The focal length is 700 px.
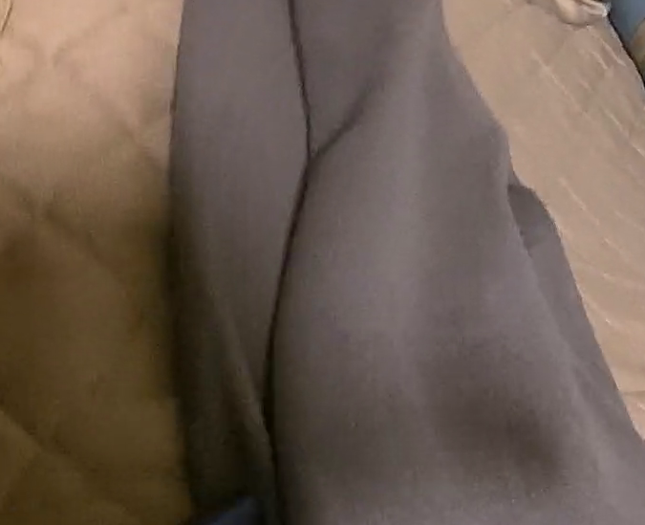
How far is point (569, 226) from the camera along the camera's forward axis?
0.356 meters

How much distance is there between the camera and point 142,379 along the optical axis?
0.567 ft

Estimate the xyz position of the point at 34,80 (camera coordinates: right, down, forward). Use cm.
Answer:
(-9.4, -5.8, 21.1)

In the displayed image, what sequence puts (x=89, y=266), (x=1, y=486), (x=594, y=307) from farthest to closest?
(x=594, y=307), (x=89, y=266), (x=1, y=486)

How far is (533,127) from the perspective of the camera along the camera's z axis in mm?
409

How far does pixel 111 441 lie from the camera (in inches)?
6.31

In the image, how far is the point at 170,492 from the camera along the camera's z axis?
0.524ft

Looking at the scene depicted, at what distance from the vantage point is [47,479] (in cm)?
14.9

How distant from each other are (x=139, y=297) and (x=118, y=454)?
0.043m

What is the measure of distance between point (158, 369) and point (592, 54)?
52.6 centimetres

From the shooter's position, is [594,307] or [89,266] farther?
[594,307]

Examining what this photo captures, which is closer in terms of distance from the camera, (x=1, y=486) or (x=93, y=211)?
(x=1, y=486)

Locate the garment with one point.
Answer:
(397, 297)

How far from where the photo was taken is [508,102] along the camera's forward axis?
405mm

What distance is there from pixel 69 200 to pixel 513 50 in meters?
0.365

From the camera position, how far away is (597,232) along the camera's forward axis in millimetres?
377

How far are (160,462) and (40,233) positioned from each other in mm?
68

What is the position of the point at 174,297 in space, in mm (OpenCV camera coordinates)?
(-40, 9, 188)
